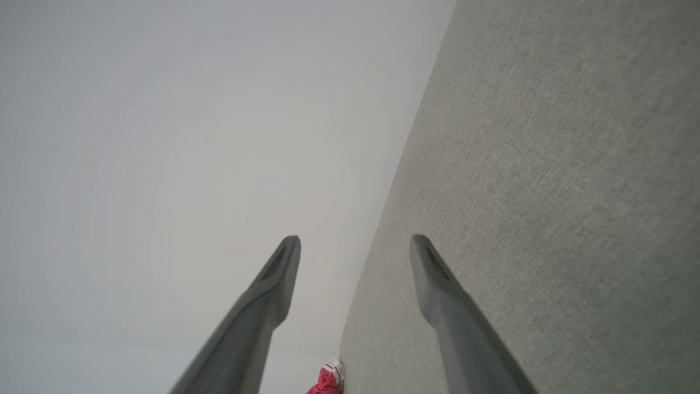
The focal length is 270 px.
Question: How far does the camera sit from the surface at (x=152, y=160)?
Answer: roughly 579 millimetres

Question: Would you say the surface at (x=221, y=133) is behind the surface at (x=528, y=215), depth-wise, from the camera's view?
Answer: yes

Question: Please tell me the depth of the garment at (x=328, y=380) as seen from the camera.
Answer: roughly 528 millimetres

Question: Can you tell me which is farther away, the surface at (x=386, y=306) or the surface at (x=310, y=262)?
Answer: the surface at (x=310, y=262)

